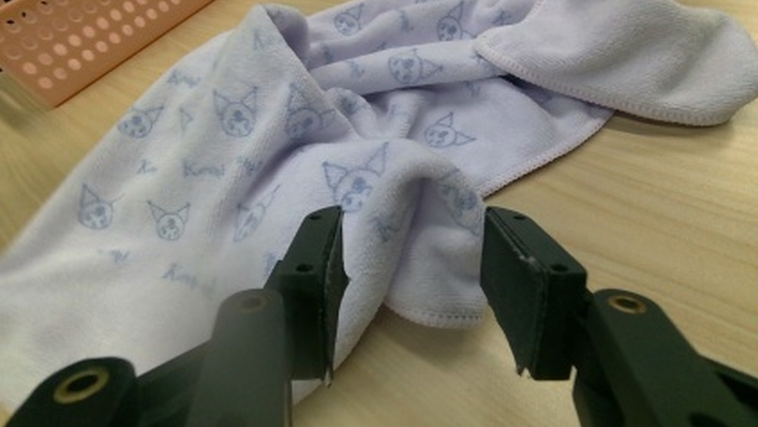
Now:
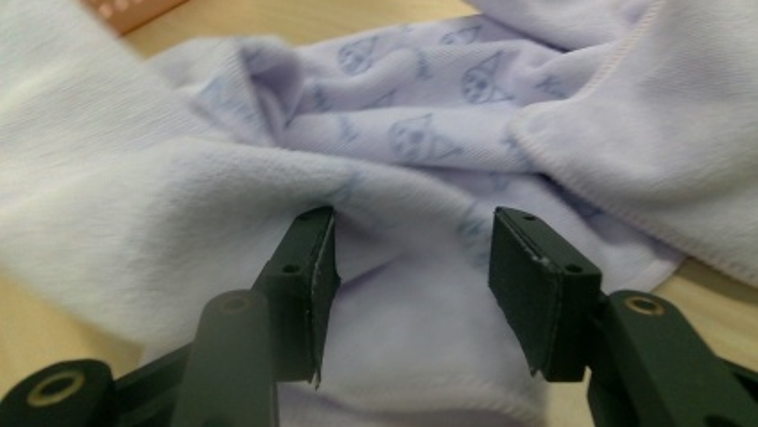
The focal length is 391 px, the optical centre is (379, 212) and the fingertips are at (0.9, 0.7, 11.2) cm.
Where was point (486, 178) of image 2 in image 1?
[464, 87]
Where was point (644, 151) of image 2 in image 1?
[572, 41]
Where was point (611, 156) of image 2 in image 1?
[550, 48]
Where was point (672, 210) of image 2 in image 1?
[596, 77]
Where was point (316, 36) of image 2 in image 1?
[311, 10]
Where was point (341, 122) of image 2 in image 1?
[349, 65]
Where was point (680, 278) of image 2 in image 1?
[607, 129]
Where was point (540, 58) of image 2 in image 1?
[493, 0]
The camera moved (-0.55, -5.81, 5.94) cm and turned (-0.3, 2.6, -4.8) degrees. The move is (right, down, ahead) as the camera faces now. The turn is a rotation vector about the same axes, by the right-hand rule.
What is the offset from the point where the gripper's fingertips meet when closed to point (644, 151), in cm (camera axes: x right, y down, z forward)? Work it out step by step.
In image 1: (572, 41)
Lens distortion: small
Corrected for the turn = (572, 41) rotated by (0.3, -2.6, 4.8) degrees = (564, 58)
Disparity in y = 58 − 151 = -93 px
Pixels from centre = 58 − 212 = -154 px
Depth = (focal length × move down − pixels from centre × move ahead) ÷ disparity = (391 × (-5.81) − (-154) × 5.94) ÷ (-93) = (-2271.71 − (-914.76)) ÷ (-93) = -1356.95 ÷ (-93) = 14.6 cm
Right of the camera = (x − centre x) × depth ÷ focal length = (644 − 379) × 14.6 ÷ 391 = 9.9 cm
Down from the camera = (y − centre y) × depth ÷ focal length = (151 − 212) × 14.6 ÷ 391 = -2.3 cm
From the fingertips = (right, down, depth) − fingertips = (9.9, -2.3, 14.6) − (0.9, 0.7, 11.2) = (9.0, -3.0, 3.4) cm
Would the fingertips close on that exact spot? no
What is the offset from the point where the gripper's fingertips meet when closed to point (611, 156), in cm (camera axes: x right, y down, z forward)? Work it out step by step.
In image 1: (550, 48)
Lens distortion: small
Corrected for the turn = (550, 48) rotated by (0.3, -2.6, 4.8) degrees = (542, 63)
Disparity in y = 63 − 156 = -93 px
Pixels from centre = 63 − 212 = -149 px
Depth = (focal length × move down − pixels from centre × move ahead) ÷ disparity = (391 × (-5.81) − (-149) × 5.94) ÷ (-93) = (-2271.71 − (-885.06)) ÷ (-93) = -1386.65 ÷ (-93) = 14.9 cm
Right of the camera = (x − centre x) × depth ÷ focal length = (611 − 379) × 14.9 ÷ 391 = 8.8 cm
Down from the camera = (y − centre y) × depth ÷ focal length = (156 − 212) × 14.9 ÷ 391 = -2.1 cm
From the fingertips = (right, down, depth) − fingertips = (8.8, -2.1, 14.9) − (0.9, 0.7, 11.2) = (7.9, -2.8, 3.7) cm
Would the fingertips close on that exact spot? no
